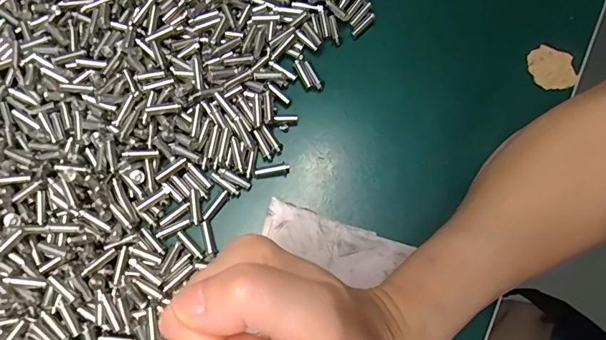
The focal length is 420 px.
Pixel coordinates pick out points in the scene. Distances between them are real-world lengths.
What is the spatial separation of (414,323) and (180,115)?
6.71 inches

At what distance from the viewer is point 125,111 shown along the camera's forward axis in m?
0.239

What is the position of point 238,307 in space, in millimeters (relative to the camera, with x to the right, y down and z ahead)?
(-19, 41, 123)

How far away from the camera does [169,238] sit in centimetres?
24.1

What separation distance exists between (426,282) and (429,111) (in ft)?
1.024

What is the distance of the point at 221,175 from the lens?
24.3cm

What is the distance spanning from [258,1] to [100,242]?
18.4 cm

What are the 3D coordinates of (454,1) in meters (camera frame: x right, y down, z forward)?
(0.121, -0.137, 0.347)

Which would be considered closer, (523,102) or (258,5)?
(258,5)

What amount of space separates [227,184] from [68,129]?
10.7 centimetres

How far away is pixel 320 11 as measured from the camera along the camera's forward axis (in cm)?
27.6

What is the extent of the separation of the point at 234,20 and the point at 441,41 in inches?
8.22

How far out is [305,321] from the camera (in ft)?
0.410

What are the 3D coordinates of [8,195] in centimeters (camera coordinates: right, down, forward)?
(-17.0, 1.5, 22.7)

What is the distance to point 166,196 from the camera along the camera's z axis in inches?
9.51

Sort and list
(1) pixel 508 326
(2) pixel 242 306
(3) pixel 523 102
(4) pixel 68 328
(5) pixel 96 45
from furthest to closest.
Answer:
(1) pixel 508 326
(3) pixel 523 102
(5) pixel 96 45
(4) pixel 68 328
(2) pixel 242 306

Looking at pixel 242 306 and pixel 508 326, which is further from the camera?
pixel 508 326

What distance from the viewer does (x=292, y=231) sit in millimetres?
236

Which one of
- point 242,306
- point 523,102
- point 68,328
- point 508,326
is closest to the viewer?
point 242,306

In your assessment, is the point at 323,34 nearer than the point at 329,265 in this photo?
No

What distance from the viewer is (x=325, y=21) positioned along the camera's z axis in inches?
10.85

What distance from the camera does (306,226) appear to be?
0.774 feet

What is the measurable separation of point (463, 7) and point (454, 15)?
1.2 cm
